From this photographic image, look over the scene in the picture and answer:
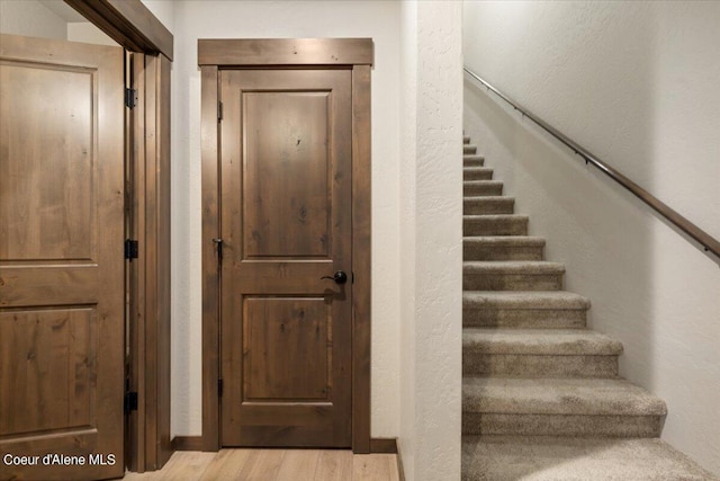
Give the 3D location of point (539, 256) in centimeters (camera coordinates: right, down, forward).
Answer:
(130, 11, 295)

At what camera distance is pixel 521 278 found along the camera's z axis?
104 inches

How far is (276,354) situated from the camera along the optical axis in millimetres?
2268

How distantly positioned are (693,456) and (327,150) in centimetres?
221

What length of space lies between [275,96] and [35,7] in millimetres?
1547

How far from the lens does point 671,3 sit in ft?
6.15

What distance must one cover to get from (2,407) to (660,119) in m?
3.37

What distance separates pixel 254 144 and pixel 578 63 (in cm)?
208

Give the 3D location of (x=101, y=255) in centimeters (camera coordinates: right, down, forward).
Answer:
(-128, 7, 203)

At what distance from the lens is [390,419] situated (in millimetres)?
2256

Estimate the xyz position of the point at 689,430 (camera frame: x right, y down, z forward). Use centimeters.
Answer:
(143, 82, 177)

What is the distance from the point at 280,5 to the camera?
227cm

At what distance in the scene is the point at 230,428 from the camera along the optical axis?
2264mm

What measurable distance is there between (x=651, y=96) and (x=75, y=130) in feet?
9.26

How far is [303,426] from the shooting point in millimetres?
2252

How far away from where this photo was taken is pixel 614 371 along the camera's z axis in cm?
219

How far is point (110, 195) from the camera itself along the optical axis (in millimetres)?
2035

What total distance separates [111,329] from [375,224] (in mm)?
1451
